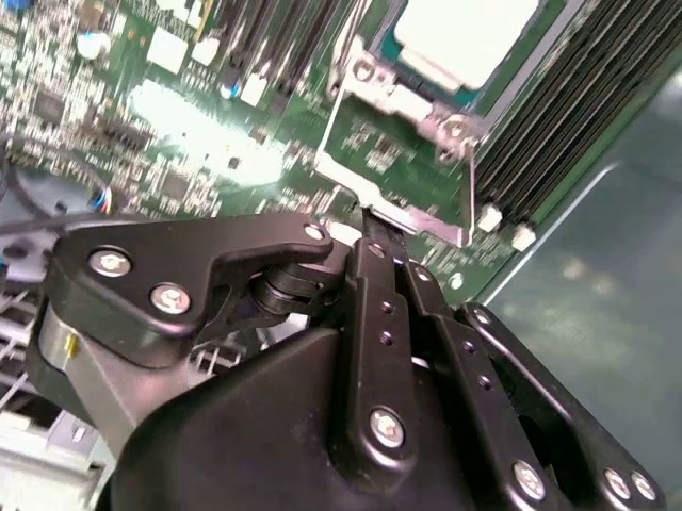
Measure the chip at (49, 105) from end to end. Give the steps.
Physical size: about 1.2 cm
Edges: (43, 120), (54, 95)
Apparent size = sqrt((54 - 43)^2 + (120 - 95)^2) = 27 px
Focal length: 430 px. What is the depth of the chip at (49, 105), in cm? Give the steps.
Depth = focal length * physical size / apparent size = 430 * 1.2 / 27 = 19.1 cm
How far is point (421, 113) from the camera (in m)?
0.177
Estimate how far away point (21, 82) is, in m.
0.172
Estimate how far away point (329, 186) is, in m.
0.198
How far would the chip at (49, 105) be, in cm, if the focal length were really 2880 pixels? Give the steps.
Depth = focal length * physical size / apparent size = 2880 * 1.2 / 27 = 128.0 cm
